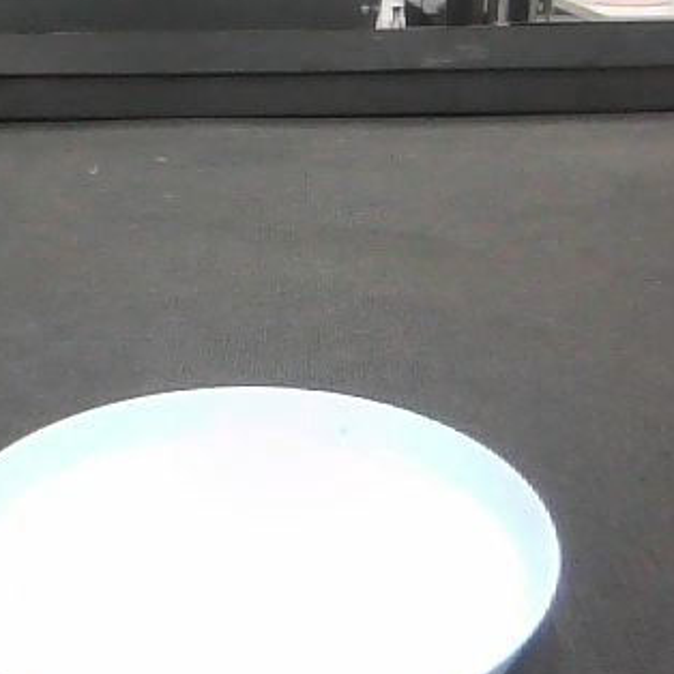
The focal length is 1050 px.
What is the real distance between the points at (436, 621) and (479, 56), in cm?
79.1
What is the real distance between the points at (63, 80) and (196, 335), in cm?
58.9
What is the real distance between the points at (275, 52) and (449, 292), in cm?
50.9
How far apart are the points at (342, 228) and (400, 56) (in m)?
0.371
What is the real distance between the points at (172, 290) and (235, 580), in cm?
28.2
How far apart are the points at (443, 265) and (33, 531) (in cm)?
33.9
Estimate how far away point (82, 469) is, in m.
0.373
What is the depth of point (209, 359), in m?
0.484
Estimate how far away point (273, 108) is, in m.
1.013
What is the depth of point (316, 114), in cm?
100.6
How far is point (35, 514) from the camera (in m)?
0.352
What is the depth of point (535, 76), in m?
0.983
